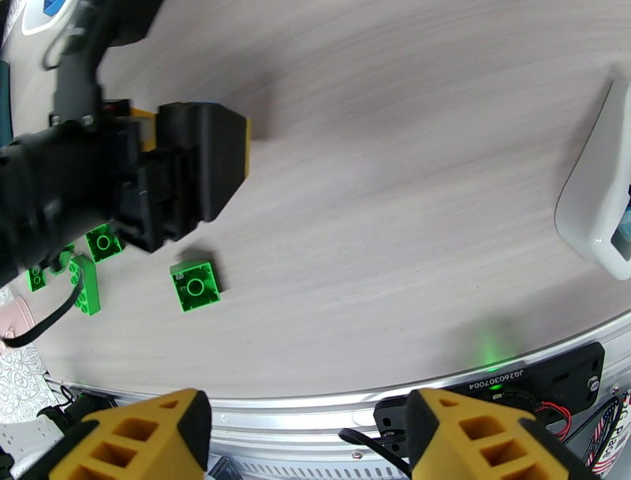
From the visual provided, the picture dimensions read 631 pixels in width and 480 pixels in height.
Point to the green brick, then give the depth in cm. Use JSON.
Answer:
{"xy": [196, 286], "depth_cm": 24.3}

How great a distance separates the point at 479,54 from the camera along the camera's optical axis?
14.9 centimetres

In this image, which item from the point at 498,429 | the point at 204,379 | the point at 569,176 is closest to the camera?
the point at 498,429

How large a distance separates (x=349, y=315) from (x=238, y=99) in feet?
0.539

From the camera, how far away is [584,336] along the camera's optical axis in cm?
17.0

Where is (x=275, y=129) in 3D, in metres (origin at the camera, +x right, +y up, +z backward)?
(-0.023, 0.073, -0.203)

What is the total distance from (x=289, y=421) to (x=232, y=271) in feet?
0.499

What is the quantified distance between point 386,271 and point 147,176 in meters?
0.149

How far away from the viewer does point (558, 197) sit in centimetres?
15.7

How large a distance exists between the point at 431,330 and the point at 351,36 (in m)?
0.194

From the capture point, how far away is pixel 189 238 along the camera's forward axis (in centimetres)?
25.0

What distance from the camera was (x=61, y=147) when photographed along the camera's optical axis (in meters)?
0.100

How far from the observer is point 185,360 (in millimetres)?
296

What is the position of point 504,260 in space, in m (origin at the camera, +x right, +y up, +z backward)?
(0.118, -0.010, -0.180)

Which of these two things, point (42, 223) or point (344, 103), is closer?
point (42, 223)

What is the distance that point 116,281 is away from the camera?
0.301 m

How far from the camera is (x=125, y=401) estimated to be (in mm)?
386

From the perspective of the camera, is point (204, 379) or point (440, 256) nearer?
point (440, 256)
